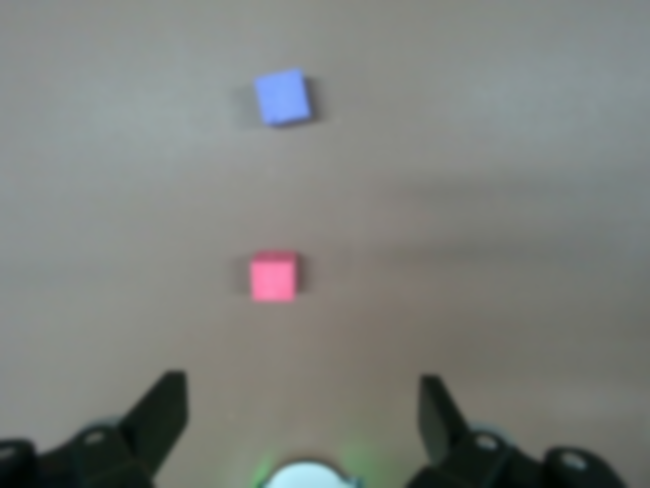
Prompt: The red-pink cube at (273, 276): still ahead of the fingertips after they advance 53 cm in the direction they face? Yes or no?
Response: no

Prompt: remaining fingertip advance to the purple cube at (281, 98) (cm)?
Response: 36.5 cm more.

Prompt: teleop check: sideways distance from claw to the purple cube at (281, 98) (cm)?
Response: Roughly 5.0 cm to the left.

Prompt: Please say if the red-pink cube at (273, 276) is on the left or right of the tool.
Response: Left for the red-pink cube at (273, 276).

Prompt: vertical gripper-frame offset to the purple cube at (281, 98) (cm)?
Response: You need 22.5 cm up.

